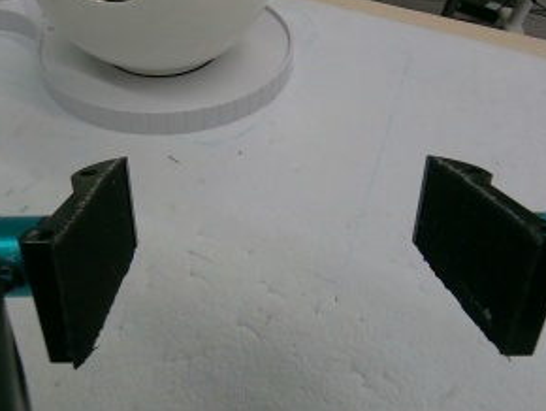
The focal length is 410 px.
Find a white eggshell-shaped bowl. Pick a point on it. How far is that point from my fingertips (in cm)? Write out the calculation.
Where the fingertips would meet: pixel (274, 229), depth ≈ 11.2 cm
White eggshell-shaped bowl: pixel (155, 25), depth ≈ 19.3 cm
Ahead = object depth − fingertip depth = 19.3 − 11.2 = 8.1 cm
Right of the fingertips ≈ -5.0 cm
Down from the fingertips ≈ -9.1 cm
Distance = √(ahead² + right² + down²) = √(8.1² + (-5.0)² + (-9.1)²) = 13.2 cm
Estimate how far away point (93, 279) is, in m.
0.086
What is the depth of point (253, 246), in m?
0.183
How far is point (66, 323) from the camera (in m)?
0.076
